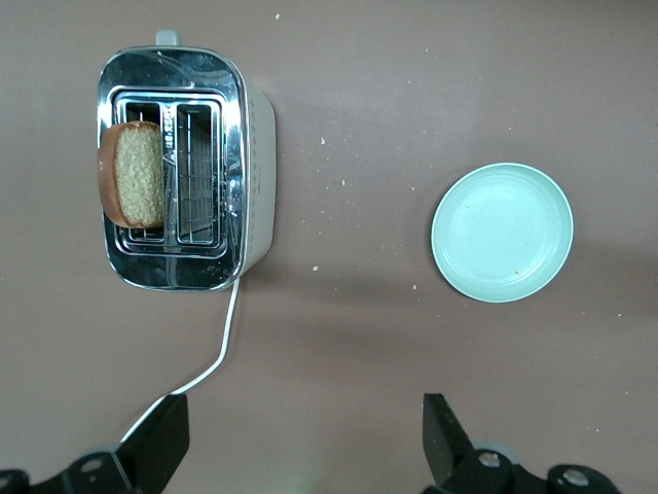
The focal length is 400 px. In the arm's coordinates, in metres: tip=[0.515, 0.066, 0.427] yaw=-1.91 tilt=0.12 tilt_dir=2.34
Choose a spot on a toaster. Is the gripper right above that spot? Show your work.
Toaster: at (216, 118)
Spot straight below the gripper: (341, 236)
Gap right in the picture ~ -0.115 m
Gap up in the picture ~ 0.146 m
Picture right, in the arm's axes = (cos(yaw), sin(yaw)) = (cos(-1.91), sin(-1.91)) = (-0.333, -0.943)
Picture up, in the arm's axes = (-sin(yaw), cos(yaw)) = (0.943, -0.333)
Move = gap right * picture right + gap up * picture up = -0.115 * (-0.333, -0.943) + 0.146 * (0.943, -0.333) = (0.176, 0.060) m
New position = tip + move = (0.515, 0.066) + (0.176, 0.060) = (0.691, 0.126) m
Distance to move = sqrt(0.176**2 + 0.060**2) = 0.186 m
Lined up (within 0.02 m)? 0.186 >= 0.02, so no
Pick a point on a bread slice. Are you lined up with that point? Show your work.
Bread slice: at (131, 185)
Spot straight below the gripper: (341, 236)
Gap right in the picture ~ -0.194 m
Gap up in the picture ~ 0.083 m
Picture right, in the arm's axes = (cos(yaw), sin(yaw)) = (cos(-1.91), sin(-1.91)) = (-0.333, -0.943)
Picture up, in the arm's axes = (-sin(yaw), cos(yaw)) = (0.943, -0.333)
Move = gap right * picture right + gap up * picture up = -0.194 * (-0.333, -0.943) + 0.083 * (0.943, -0.333) = (0.143, 0.155) m
New position = tip + move = (0.515, 0.066) + (0.143, 0.155) = (0.658, 0.221) m
Distance to move = sqrt(0.143**2 + 0.155**2) = 0.211 m
Lined up (within 0.02 m)? 0.211 >= 0.02, so no
